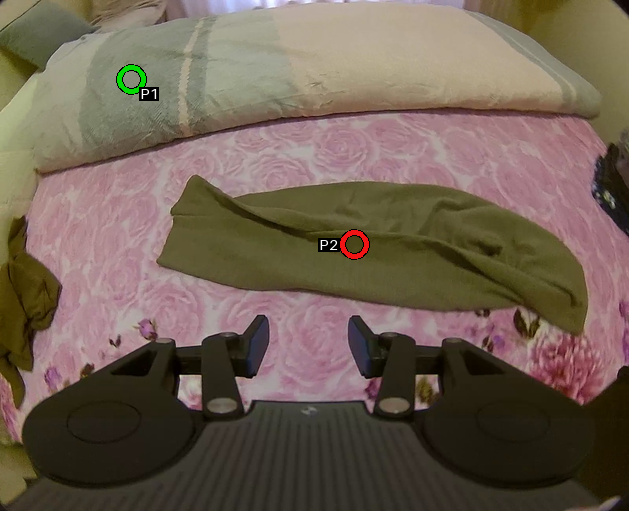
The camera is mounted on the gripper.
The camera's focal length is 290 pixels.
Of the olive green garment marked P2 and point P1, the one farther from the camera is point P1.
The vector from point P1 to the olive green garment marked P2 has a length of 706mm.
